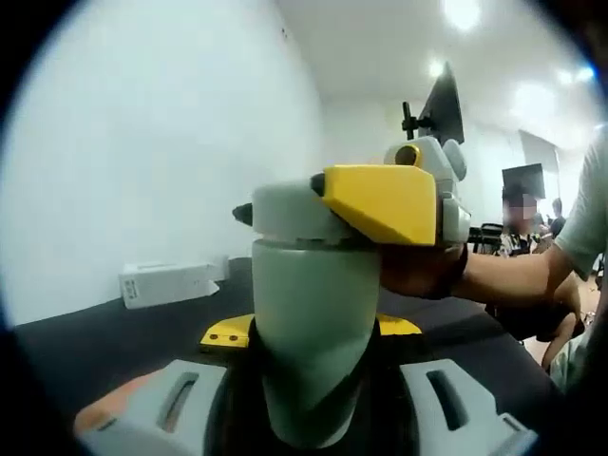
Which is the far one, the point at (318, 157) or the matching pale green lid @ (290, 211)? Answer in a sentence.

In terms of distance to the camera, between the point at (318, 157) and the matching pale green lid @ (290, 211) the larger belongs to the point at (318, 157).

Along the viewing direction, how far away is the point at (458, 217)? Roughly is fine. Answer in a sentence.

As far as I can tell, the point at (458, 217) is 0.08 metres from the camera.

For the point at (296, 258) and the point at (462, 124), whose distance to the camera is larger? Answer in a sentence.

Between the point at (296, 258) and the point at (462, 124), the one lying at greater depth is the point at (462, 124).

